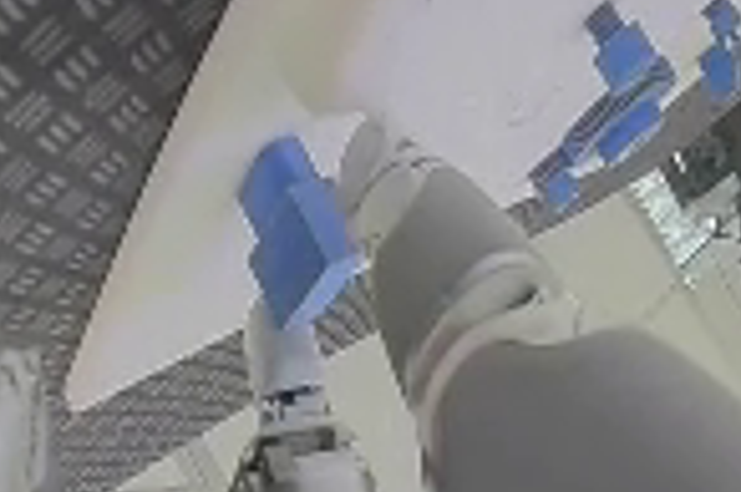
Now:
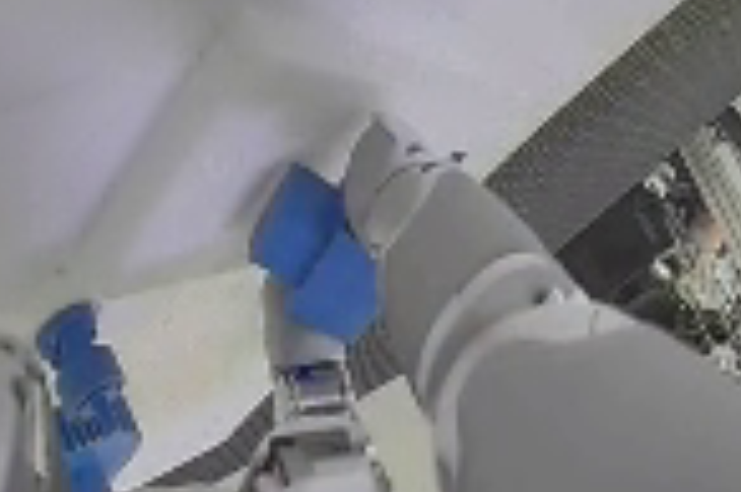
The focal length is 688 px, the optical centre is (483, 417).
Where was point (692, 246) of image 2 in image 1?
out of view
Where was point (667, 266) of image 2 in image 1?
out of view
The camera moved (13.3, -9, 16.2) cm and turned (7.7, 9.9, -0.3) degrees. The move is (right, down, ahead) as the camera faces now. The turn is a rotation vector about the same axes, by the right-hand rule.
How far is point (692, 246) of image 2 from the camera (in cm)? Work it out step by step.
Same point in image 1: out of view, so can't triangulate
Depth by eye ≈ 189.5 cm
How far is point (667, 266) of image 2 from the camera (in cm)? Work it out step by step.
Same point in image 1: out of view, so can't triangulate
Depth by eye ≈ 184.9 cm
